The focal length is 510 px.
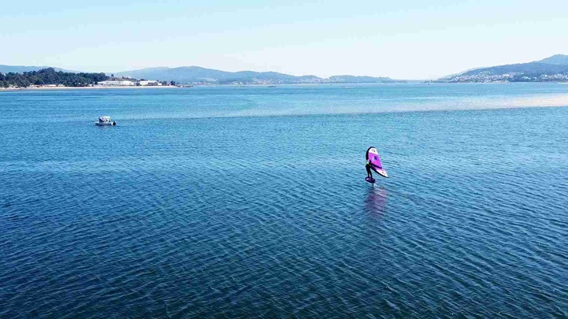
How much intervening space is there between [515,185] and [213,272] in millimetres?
41326

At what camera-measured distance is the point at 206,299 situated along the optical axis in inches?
1315

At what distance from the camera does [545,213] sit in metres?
50.0

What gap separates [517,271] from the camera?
36.8 meters

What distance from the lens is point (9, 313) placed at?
1251 inches

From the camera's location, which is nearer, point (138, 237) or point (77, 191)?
point (138, 237)

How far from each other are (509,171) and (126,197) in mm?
50775

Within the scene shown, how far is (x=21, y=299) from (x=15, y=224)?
1765cm

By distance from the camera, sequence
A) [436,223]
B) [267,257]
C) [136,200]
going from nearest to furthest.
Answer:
[267,257]
[436,223]
[136,200]

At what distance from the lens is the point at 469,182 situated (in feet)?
210

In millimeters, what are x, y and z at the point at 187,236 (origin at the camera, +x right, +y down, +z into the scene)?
(-8596, 6905, 45281)

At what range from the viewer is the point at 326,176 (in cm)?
6925

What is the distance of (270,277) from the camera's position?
3669 centimetres

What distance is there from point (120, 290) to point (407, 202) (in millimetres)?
32639

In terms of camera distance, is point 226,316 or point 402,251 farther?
point 402,251

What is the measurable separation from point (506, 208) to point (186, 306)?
35357 millimetres

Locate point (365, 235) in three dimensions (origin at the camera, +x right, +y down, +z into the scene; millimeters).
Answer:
(7293, 6797, 45500)

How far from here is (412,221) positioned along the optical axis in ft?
160

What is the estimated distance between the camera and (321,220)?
4969 centimetres

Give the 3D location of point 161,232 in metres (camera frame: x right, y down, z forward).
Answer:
(-11.24, 6.70, 46.31)

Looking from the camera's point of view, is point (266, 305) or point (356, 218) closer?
point (266, 305)

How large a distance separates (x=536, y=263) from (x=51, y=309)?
34397mm

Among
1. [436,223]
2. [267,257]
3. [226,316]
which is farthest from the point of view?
[436,223]
